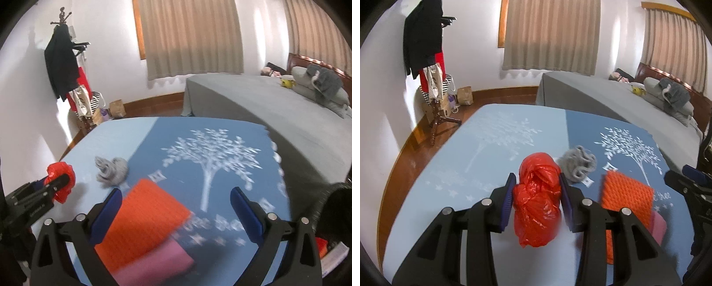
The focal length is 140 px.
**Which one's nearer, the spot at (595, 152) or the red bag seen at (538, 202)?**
Closer: the red bag seen at (538, 202)

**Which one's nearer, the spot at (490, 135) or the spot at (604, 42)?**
Closer: the spot at (490, 135)

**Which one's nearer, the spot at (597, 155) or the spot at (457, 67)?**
Closer: the spot at (597, 155)

